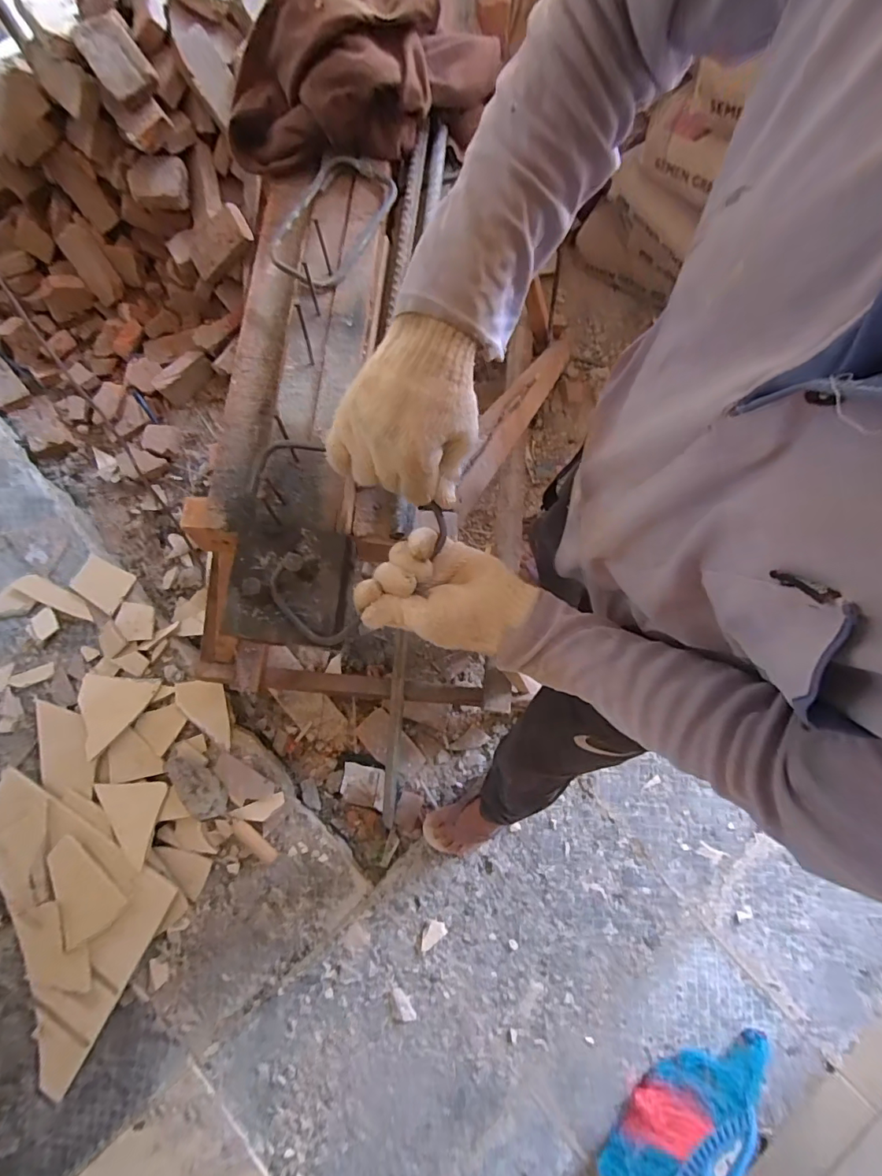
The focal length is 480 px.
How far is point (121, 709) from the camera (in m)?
1.125
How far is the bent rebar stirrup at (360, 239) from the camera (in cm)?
49.7
